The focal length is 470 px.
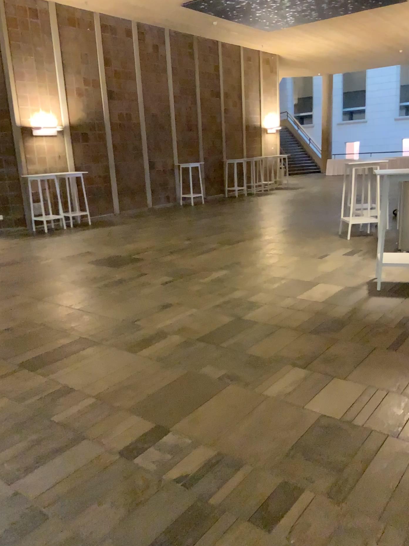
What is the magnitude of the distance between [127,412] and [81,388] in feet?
1.62

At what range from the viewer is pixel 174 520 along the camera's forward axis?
6.48ft

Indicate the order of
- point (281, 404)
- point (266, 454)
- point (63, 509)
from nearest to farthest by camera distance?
point (63, 509) < point (266, 454) < point (281, 404)

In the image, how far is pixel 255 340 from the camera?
12.4ft

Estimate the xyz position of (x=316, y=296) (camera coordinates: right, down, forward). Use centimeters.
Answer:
(113, 23, 473)

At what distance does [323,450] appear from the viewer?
2.36 m

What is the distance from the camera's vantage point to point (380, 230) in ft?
15.4

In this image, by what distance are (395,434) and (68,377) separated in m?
2.13

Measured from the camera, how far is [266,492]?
2102 mm

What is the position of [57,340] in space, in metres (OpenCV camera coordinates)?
(-1.25, 0.57, 3.98)

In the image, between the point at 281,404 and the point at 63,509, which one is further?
the point at 281,404

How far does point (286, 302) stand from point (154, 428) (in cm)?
232

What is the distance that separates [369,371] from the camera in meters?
3.13

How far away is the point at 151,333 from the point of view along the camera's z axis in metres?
4.00

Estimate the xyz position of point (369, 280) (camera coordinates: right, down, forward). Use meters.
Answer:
(1.75, 0.08, 4.97)

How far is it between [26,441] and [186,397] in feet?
3.11

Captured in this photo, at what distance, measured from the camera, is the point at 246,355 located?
3495mm

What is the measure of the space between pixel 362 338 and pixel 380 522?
1925 millimetres

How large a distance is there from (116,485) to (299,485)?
84 cm

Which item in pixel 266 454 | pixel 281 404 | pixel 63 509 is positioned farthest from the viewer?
pixel 281 404

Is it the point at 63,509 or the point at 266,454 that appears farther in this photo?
the point at 266,454

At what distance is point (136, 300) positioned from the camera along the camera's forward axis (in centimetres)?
486
